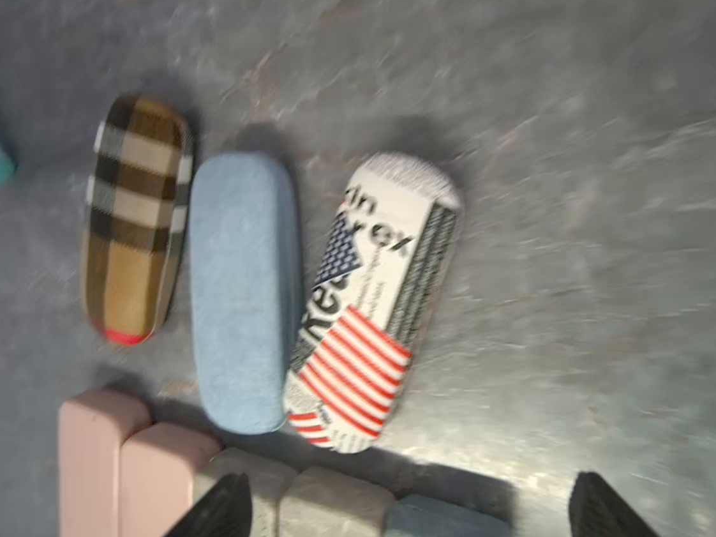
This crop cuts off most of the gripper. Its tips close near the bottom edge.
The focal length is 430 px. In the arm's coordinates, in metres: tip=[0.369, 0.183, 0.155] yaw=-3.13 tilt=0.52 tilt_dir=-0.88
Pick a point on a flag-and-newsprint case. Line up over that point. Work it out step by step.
Flag-and-newsprint case: at (378, 304)
Spot straight below the gripper: (499, 339)
Offset right in the picture: about -0.054 m
Offset up in the picture: about 0.022 m
Picture right, in the arm's axes = (cos(yaw), sin(yaw)) = (cos(-3.13), sin(-3.13)) = (-1.000, -0.012)
Picture up, in the arm's axes = (-sin(yaw), cos(yaw)) = (0.012, -1.000)
Move = offset right * picture right + offset up * picture up = -0.054 * (-1.000, -0.012) + 0.022 * (0.012, -1.000) = (0.054, -0.021) m
New position = tip + move = (0.369, 0.183) + (0.054, -0.021) = (0.423, 0.162) m
Length of the move = sqrt(0.054^2 + (-0.021)^2) = 0.058 m
Lined up to begin with (within 0.02 m)? 0.058 >= 0.02, so no
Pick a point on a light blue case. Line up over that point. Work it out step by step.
Light blue case: at (244, 294)
Spot straight below the gripper: (499, 339)
Offset right in the picture: about -0.141 m
Offset up in the picture: about 0.021 m
Picture right, in the arm's axes = (cos(yaw), sin(yaw)) = (cos(-3.13), sin(-3.13)) = (-1.000, -0.012)
Picture up, in the arm's axes = (-sin(yaw), cos(yaw)) = (0.012, -1.000)
Move = offset right * picture right + offset up * picture up = -0.141 * (-1.000, -0.012) + 0.021 * (0.012, -1.000) = (0.141, -0.019) m
New position = tip + move = (0.369, 0.183) + (0.141, -0.019) = (0.510, 0.164) m
Length of the move = sqrt(0.141^2 + (-0.019)^2) = 0.142 m
Lined up to begin with (within 0.02 m)? 0.142 >= 0.02, so no
